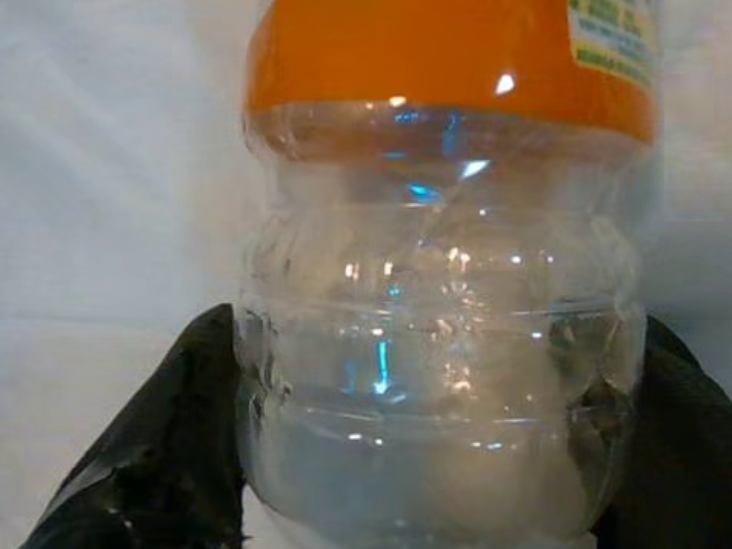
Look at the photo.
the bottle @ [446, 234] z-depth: 68 millimeters
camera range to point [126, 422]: 69 millimeters
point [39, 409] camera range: 130 millimeters
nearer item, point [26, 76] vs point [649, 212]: Point [649, 212]
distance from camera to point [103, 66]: 130 millimeters
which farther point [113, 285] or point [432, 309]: Point [113, 285]
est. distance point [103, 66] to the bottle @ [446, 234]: 96 millimeters
